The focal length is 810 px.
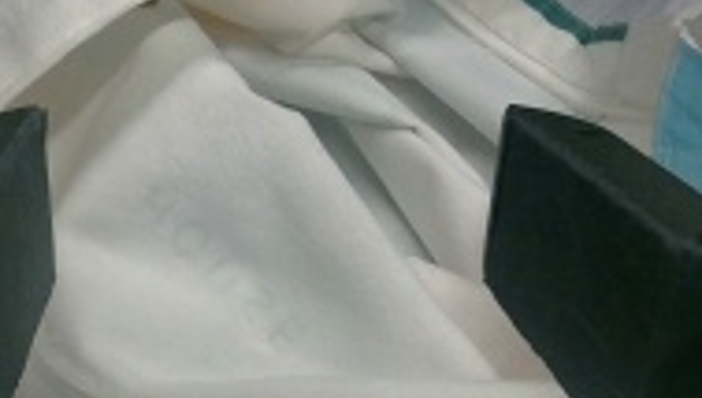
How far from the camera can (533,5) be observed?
353 mm

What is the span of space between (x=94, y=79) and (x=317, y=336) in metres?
0.093

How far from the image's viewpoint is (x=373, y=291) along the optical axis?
7.79 inches

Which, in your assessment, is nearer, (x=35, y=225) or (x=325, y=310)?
(x=35, y=225)

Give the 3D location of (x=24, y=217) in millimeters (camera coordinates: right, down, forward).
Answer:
(-40, 2, 95)

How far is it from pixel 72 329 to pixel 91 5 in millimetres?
80

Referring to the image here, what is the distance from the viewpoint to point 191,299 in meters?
0.190

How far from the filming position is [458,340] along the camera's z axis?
200mm

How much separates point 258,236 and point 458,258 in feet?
0.319

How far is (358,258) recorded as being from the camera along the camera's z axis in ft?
0.652

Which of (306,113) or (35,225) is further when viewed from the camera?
(306,113)

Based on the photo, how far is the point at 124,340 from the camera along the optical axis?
0.175 m

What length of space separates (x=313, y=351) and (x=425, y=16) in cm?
19.4

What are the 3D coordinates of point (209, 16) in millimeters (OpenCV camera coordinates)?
(-51, -65, 282)

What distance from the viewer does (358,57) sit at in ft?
1.093

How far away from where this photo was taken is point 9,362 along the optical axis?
86 millimetres

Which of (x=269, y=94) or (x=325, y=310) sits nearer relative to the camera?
(x=325, y=310)

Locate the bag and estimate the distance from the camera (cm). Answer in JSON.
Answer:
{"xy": [232, 303], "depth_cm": 19.4}
